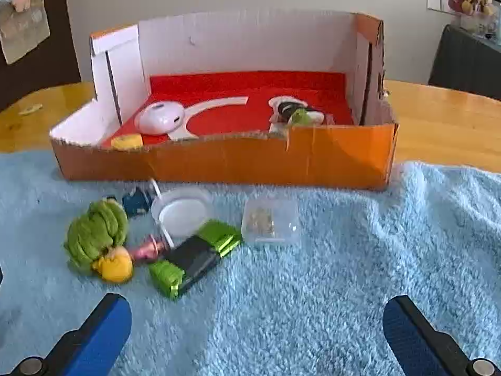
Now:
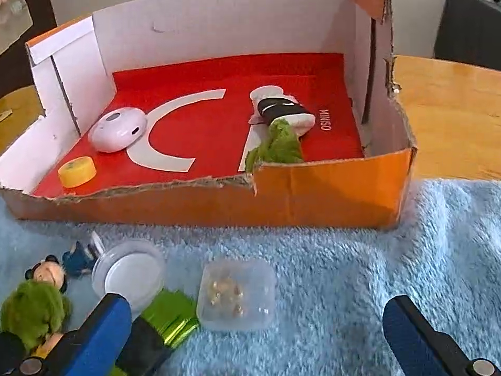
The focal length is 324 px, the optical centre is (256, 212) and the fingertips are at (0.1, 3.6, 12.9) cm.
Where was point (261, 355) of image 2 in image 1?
[289, 262]
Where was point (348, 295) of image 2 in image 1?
[351, 225]
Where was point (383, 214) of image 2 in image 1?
[375, 176]
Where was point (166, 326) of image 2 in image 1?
[216, 240]
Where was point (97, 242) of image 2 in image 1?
[155, 186]
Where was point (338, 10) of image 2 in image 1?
[342, 38]
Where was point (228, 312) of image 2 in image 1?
[264, 232]
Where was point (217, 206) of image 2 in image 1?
[252, 166]
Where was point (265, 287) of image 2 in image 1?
[291, 218]
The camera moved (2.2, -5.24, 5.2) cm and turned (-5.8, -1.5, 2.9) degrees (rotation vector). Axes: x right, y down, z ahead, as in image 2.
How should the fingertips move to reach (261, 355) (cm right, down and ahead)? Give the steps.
Same point in image 1: (289, 262)
Lens distortion: too large to triangulate
Depth by eye ≈ 12.8 cm
Right of the camera ≈ 0.2 cm
Down from the camera ≈ 6.0 cm
Offset = (right, down, depth) - fingertips = (0.2, 6.0, 12.8) - (0.1, 3.6, 12.9) = (0.1, 2.4, -0.1) cm
Would closing now pinch that exact spot? no
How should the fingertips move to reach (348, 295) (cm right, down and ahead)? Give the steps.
Same point in image 1: (351, 225)
Lens distortion: small
Without the rotation = (351, 225) rotated by (5.8, 1.5, -2.9) degrees = (360, 187)
Disparity in y = 187 - 295 = -108 px
Pixels from centre = 187 - 212 = -25 px
Depth = (focal length * move down - pixels from centre * move ahead) / disparity = (324 * (-5.24) - (-25) * 5.2) / (-108) = (-1697.76 - (-130)) / (-108) = -1567.76 / (-108) = 14.5 cm
Right of the camera ≈ 4.3 cm
Down from the camera ≈ 3.9 cm
Offset = (right, down, depth) - fingertips = (4.3, 3.9, 14.5) - (0.1, 3.6, 12.9) = (4.2, 0.3, 1.6) cm
Would closing now pinch that exact spot? maybe
